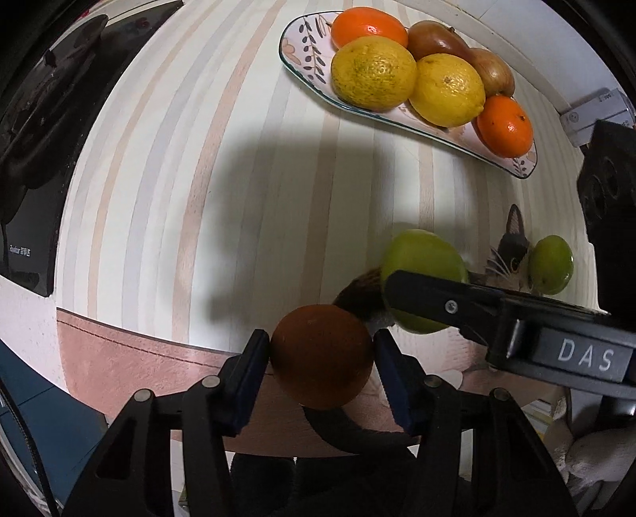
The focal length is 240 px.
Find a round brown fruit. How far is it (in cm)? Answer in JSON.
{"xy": [321, 348], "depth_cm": 10.1}
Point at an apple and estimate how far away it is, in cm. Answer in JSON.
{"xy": [416, 250], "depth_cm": 12.1}
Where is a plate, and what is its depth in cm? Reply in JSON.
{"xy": [305, 63], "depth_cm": 13.8}
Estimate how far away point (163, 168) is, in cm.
13.5
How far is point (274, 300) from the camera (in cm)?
14.6
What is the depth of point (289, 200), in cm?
14.9
